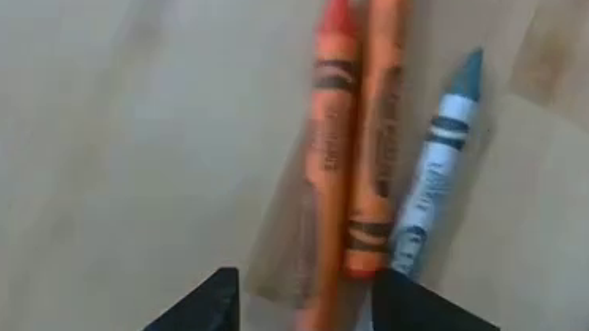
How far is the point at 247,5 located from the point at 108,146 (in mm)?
44

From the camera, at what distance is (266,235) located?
4.57 inches

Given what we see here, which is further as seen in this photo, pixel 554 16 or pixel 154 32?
pixel 554 16

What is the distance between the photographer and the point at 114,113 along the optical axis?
0.109 m

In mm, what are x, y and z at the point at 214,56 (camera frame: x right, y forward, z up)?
(-18, 114, 24)

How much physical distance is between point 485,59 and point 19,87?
0.107 m

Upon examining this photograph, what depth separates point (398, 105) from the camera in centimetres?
11.8

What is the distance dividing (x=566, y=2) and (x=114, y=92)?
0.113 meters

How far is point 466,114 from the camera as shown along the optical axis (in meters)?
0.120

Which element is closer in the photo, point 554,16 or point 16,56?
point 16,56

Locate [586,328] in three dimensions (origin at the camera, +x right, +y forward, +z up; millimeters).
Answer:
(78, 137, -44)

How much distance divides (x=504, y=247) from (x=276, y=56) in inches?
2.92

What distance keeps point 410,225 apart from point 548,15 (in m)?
0.066

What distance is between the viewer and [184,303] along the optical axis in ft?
0.268

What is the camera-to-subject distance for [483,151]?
0.427ft

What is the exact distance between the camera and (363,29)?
0.122m

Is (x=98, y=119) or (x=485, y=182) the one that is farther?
(x=485, y=182)

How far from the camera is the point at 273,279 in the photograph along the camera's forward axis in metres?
0.116

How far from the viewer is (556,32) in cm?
13.6

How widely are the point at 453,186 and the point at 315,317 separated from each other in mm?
47

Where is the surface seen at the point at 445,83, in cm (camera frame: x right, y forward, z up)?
(3.6, 12.8, 2.0)
